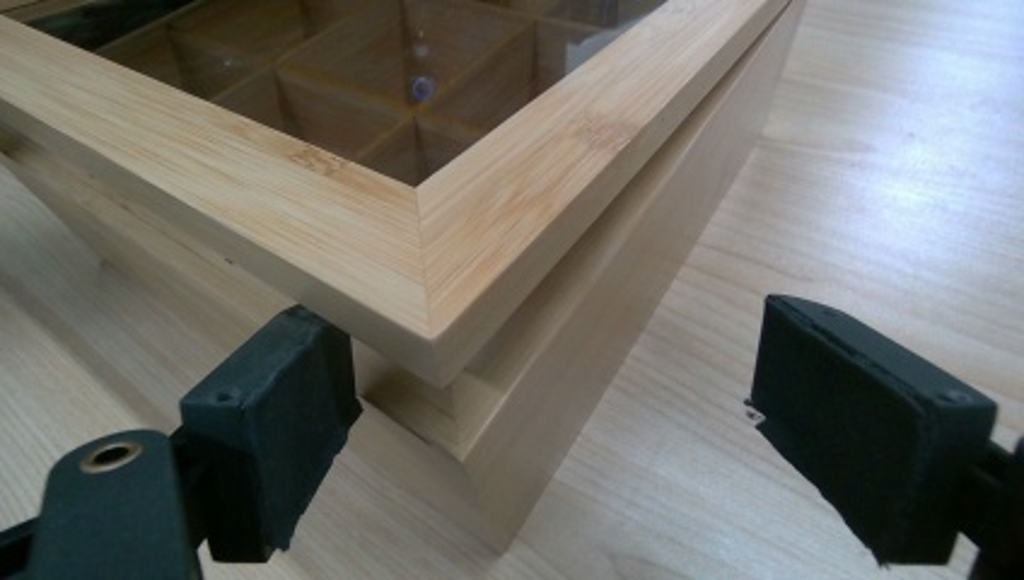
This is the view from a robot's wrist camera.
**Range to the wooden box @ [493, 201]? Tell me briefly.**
Roughly 3.8 in from the viewpoint.

